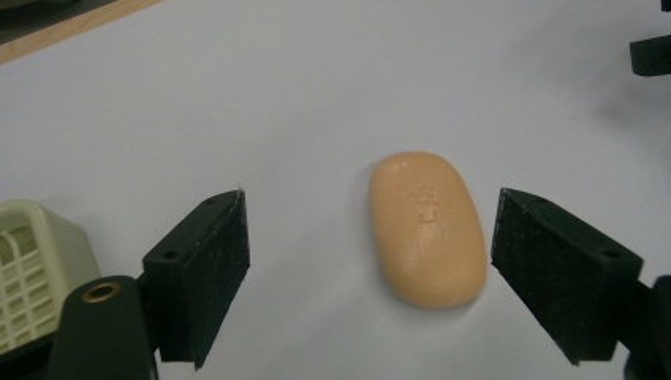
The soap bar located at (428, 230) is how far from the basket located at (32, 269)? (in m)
0.202 meters.

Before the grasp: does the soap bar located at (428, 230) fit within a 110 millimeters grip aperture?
Yes.

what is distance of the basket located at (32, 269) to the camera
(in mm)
174 millimeters.

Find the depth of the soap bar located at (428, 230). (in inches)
6.8 inches.

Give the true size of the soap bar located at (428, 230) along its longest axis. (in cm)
8.9 centimeters.

